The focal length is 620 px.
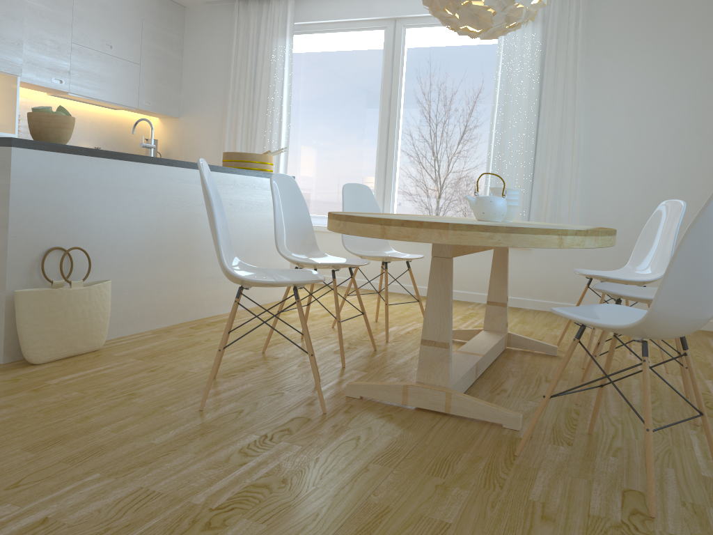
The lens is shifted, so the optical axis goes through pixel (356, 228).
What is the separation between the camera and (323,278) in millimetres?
2376

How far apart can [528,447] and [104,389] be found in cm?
157

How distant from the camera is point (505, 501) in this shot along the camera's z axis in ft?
5.37

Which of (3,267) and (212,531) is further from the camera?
(3,267)

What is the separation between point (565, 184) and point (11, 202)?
387cm

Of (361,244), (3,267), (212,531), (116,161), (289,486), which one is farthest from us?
(361,244)

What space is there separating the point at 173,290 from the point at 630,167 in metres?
3.49

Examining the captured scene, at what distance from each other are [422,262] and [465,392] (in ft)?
9.35

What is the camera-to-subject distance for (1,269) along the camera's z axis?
8.48ft

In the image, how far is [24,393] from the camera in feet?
7.35

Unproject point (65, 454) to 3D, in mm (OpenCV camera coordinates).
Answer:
(-828, 643, 1756)

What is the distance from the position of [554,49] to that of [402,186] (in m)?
1.70

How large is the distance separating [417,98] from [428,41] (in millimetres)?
509

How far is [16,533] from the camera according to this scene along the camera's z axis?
4.41ft

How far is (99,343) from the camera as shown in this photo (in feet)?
9.50

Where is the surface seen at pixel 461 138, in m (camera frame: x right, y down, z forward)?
(0.92, -0.79, 5.37)

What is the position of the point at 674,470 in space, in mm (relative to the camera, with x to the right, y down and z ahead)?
(990, 753, 1919)

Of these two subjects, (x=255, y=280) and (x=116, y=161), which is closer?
(x=255, y=280)

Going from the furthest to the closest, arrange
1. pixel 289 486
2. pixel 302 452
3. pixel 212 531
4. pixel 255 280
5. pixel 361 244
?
pixel 361 244 → pixel 255 280 → pixel 302 452 → pixel 289 486 → pixel 212 531

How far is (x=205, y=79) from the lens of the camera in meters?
6.33

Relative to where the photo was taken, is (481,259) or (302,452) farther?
(481,259)

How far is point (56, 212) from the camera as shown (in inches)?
109

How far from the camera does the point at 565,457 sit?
1.97 meters
